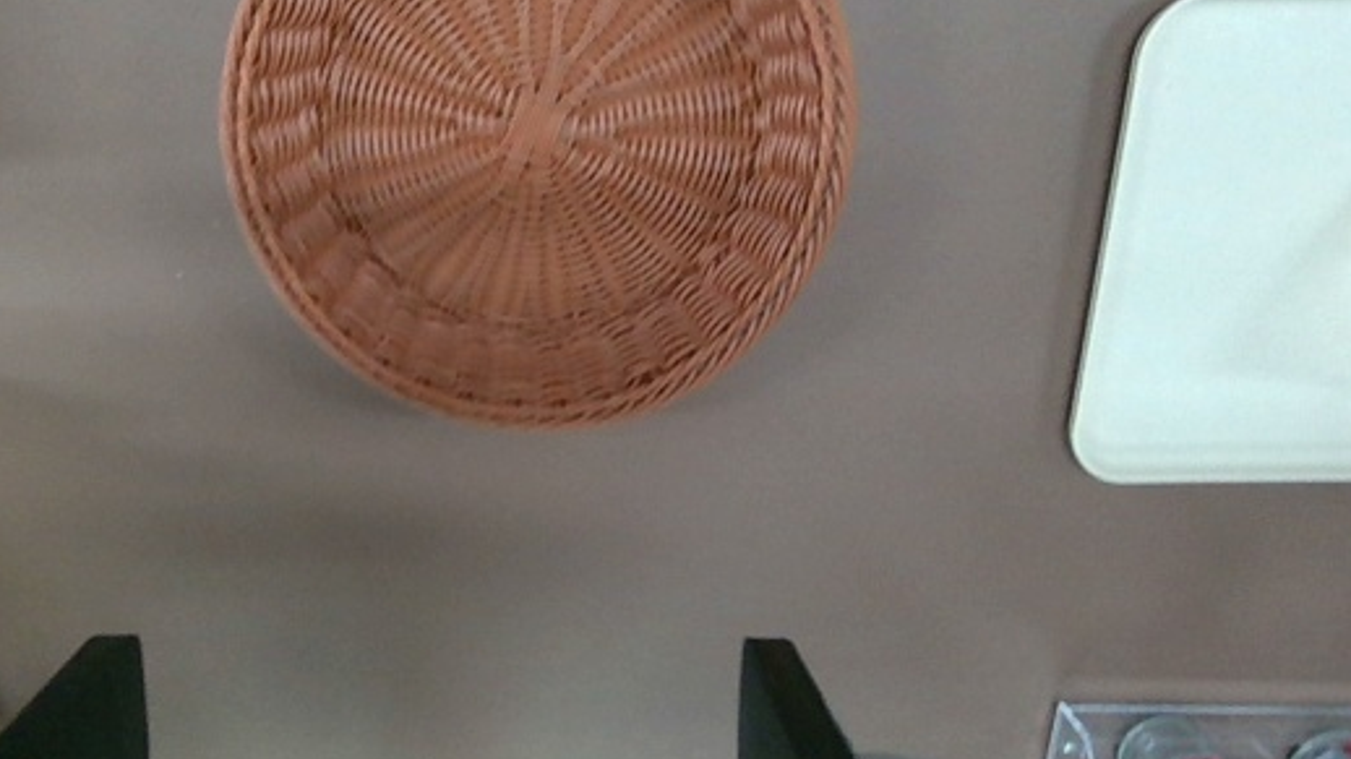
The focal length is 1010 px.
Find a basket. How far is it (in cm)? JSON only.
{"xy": [538, 79], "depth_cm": 50.1}
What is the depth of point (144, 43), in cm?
51.1
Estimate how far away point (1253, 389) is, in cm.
56.0
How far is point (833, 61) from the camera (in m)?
0.45
